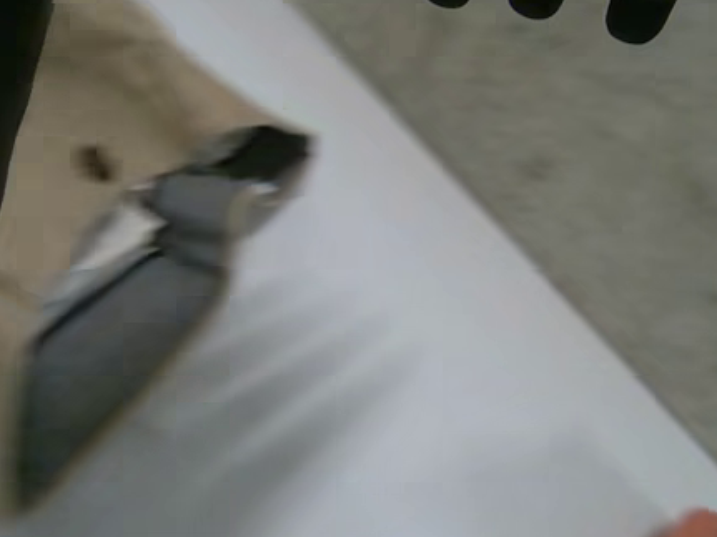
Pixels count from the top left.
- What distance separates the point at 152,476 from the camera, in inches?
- 9.6 in
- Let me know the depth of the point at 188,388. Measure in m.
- 0.283 m
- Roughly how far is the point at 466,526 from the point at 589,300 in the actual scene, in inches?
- 15.0 in
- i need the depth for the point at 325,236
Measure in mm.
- 442 mm
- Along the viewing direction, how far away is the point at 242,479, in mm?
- 270 mm
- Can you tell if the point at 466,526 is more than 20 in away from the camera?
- no
